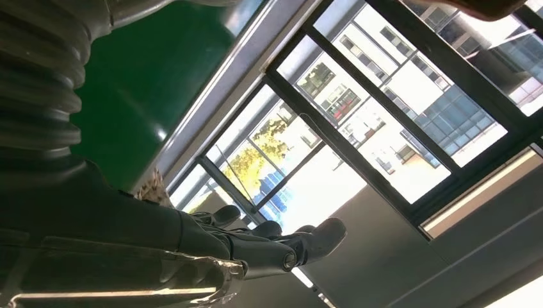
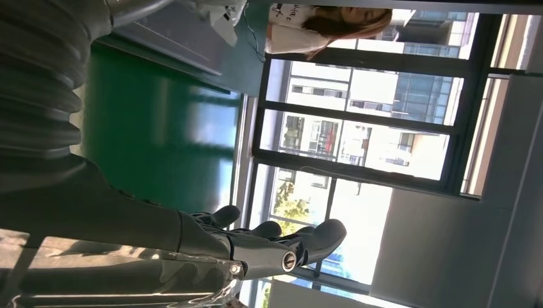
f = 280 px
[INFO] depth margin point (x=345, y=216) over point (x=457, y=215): 0.6 metres.
